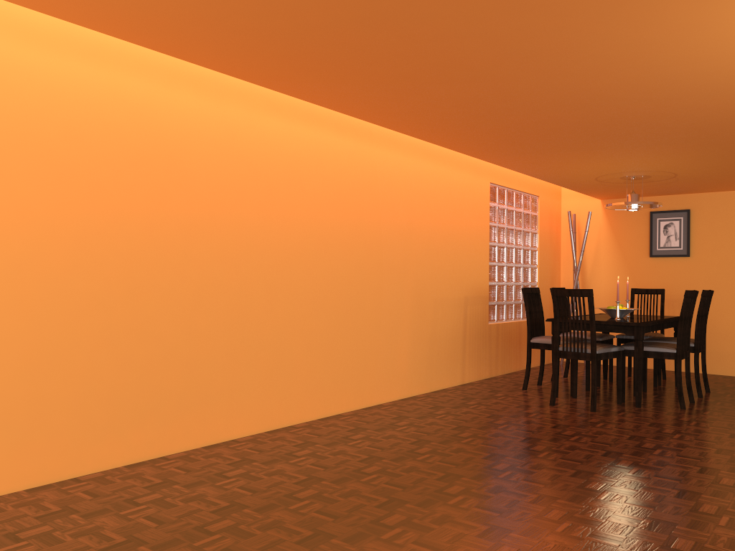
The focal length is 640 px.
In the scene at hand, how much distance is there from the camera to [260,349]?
3.46 metres

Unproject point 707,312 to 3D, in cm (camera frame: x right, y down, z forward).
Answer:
(264, 29, 494)

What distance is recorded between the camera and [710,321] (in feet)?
19.7

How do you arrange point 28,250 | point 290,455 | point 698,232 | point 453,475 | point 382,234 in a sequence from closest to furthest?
point 28,250
point 453,475
point 290,455
point 382,234
point 698,232

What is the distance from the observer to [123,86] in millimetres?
2815

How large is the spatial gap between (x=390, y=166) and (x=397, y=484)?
241 centimetres

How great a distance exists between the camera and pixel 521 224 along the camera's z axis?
6.14 metres

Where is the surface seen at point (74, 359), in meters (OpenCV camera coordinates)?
(-1.22, 0.35, 2.64)

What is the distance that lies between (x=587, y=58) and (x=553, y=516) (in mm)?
1734

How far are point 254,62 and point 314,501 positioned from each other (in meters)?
1.74

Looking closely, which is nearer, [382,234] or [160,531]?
[160,531]

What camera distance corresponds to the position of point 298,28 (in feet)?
7.30

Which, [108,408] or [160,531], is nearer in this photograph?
[160,531]

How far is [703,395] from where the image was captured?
4.81 meters

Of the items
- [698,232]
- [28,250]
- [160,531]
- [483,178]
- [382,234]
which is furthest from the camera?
[698,232]

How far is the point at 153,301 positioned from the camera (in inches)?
116

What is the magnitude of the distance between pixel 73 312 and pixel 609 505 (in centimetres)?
226

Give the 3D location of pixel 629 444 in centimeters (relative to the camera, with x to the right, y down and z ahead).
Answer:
(137, 88, 331)

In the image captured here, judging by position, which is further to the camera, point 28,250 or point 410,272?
point 410,272

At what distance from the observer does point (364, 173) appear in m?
4.17

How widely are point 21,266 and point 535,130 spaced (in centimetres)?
273

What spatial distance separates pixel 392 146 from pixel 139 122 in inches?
77.5

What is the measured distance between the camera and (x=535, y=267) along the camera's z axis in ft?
20.9
